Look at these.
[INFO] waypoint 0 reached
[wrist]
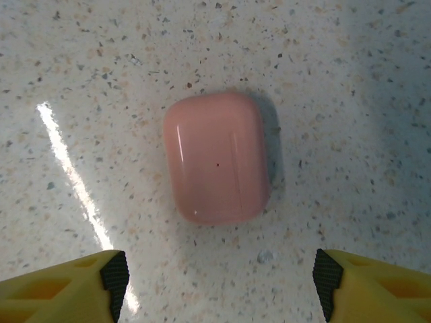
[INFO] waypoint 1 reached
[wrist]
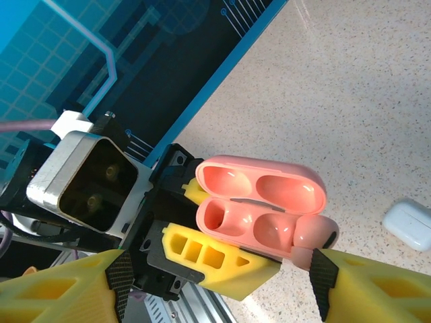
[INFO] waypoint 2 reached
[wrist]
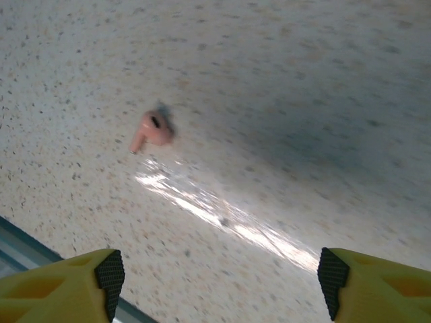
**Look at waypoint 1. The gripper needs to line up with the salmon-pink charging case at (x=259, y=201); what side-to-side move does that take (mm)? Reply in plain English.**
I'd say 18 mm to the right.

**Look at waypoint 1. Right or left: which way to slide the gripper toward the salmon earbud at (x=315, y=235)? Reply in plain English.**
Going by the photo, right.

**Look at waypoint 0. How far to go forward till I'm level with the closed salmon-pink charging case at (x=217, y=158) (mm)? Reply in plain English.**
34 mm ahead.

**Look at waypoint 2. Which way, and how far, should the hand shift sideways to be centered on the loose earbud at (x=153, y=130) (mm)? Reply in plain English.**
It's 39 mm to the left.

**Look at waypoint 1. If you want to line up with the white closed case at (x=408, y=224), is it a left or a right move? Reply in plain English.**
I'd say right.

